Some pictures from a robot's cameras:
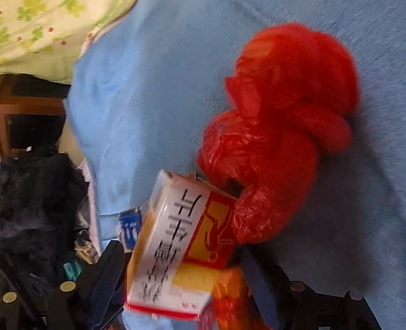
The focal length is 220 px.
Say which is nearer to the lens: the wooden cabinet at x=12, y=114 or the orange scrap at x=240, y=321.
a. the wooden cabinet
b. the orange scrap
b.
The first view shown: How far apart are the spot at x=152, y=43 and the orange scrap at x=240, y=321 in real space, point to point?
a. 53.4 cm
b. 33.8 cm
b.
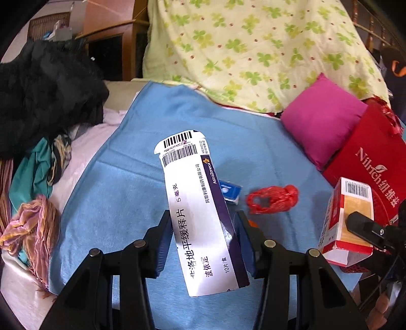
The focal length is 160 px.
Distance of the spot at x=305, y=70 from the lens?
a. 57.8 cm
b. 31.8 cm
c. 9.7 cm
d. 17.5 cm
a.
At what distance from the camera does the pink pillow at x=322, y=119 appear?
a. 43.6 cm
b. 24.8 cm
a.
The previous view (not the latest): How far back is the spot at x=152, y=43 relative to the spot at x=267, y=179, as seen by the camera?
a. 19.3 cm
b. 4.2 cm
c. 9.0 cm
a.
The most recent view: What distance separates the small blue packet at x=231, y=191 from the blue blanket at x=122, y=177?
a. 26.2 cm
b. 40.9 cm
a.
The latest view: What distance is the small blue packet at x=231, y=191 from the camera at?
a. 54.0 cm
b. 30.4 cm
b.
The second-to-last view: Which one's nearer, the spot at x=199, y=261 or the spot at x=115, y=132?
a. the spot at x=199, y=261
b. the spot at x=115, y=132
a.
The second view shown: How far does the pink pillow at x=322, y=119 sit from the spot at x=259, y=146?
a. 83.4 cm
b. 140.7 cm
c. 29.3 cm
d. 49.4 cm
c.
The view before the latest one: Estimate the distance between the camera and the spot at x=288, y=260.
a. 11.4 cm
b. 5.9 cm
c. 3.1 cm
a.
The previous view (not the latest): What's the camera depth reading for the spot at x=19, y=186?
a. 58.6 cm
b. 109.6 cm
a.
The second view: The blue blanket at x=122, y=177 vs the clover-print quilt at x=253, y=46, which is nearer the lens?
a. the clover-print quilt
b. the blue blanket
b.
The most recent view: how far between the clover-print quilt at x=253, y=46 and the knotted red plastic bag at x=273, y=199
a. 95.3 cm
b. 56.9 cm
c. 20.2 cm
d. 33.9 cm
a.
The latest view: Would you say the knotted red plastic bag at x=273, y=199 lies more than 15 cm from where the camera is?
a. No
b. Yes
b.
